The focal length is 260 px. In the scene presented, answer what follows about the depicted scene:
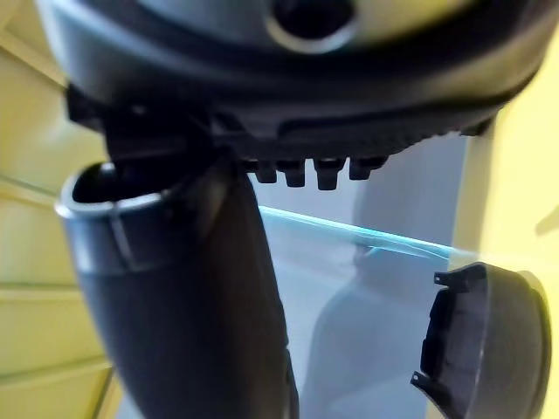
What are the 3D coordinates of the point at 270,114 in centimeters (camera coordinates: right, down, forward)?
(-0.3, -1.8, 4.9)

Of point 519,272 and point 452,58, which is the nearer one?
point 452,58

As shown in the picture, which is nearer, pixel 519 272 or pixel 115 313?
pixel 115 313

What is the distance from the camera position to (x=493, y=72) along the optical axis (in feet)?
0.17

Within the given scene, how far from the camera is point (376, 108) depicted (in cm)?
6.1

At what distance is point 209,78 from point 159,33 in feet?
0.04

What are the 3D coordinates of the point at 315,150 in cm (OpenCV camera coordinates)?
(0.9, -1.8, 7.3)

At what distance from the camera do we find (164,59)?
41 mm

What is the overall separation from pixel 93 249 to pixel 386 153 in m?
0.07

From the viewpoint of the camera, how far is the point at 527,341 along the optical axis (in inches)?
7.20

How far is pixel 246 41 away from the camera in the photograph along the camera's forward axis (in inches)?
1.86

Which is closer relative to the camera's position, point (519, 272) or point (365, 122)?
point (365, 122)

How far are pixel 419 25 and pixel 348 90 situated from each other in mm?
16

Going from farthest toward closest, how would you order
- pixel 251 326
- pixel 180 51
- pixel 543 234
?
1. pixel 543 234
2. pixel 251 326
3. pixel 180 51

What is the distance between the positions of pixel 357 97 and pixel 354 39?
0.01 m

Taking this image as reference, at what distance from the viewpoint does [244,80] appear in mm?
43

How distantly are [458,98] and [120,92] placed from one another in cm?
6.3

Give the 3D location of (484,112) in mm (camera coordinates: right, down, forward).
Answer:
(50, -26, 65)

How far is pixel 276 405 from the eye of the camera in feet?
0.23

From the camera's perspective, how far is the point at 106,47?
0.04 meters

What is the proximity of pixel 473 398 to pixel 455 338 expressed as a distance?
0.305 ft

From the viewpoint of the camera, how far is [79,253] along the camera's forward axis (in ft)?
0.16

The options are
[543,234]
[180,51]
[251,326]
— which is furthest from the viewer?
[543,234]
